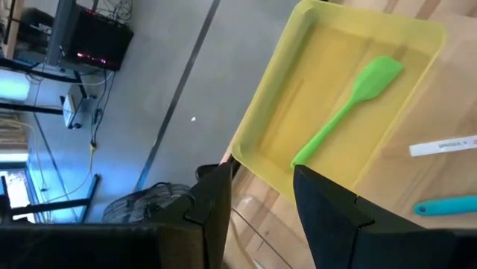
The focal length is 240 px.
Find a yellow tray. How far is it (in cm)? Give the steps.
Position in the image: (337, 36)
Opposite edges: (270, 61), (390, 126)
Size in pixels = sqrt((390 - 270)^2 + (126 - 61)^2) = 136 px
Actual size ≈ 18.9 cm
Depth = focal length * actual size / size in pixels = 240 * 18.9 / 136 = 33.4 cm
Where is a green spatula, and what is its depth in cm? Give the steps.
Position in the image: (383, 69)
Opposite edges: (291, 161), (393, 59)
Size in pixels = sqrt((393 - 291)^2 + (161 - 59)^2) = 144 px
Actual size ≈ 19.9 cm
Depth = focal length * actual size / size in pixels = 240 * 19.9 / 144 = 33.2 cm
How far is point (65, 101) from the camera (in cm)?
302.6
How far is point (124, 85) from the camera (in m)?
2.520
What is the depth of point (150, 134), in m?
2.183
